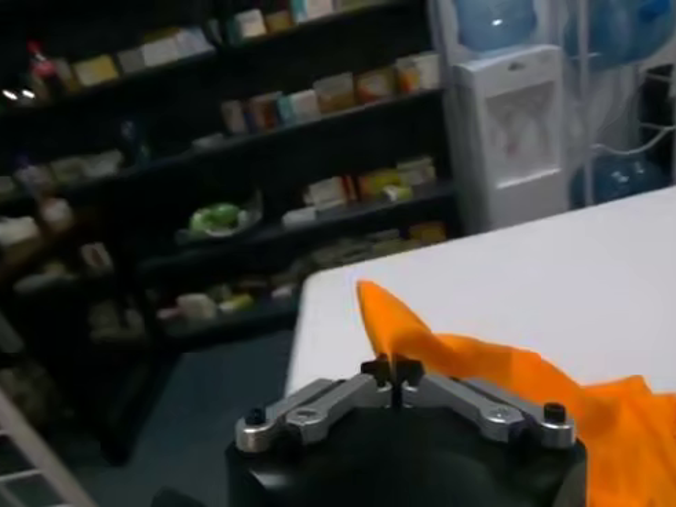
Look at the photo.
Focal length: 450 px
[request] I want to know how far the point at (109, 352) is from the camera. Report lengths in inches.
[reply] 84.2 in
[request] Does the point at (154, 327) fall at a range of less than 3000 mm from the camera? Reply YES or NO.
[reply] YES
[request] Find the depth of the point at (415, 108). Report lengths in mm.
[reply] 1848 mm
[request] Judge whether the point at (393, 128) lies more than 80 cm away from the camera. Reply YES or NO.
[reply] YES
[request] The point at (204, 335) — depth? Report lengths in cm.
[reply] 217.6 cm
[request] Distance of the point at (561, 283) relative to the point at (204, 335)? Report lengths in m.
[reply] 1.929 m
